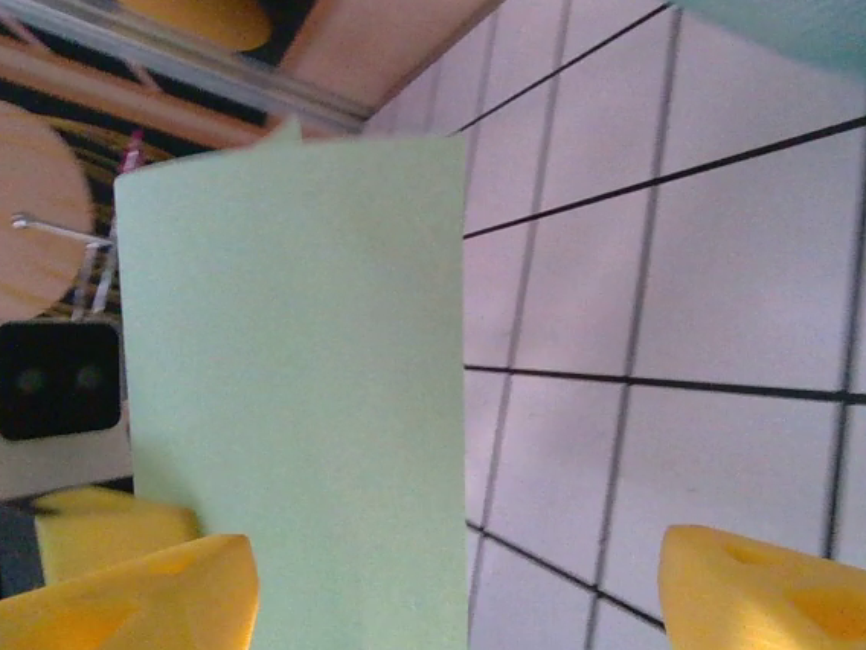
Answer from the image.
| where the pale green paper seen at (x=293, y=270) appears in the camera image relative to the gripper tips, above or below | Above. |
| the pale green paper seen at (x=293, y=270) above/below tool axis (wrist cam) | 0.8 inches up. |
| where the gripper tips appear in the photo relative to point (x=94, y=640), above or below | Above. |
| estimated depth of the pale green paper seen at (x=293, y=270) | 5.9 inches. |
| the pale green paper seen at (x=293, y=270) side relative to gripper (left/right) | Left. |
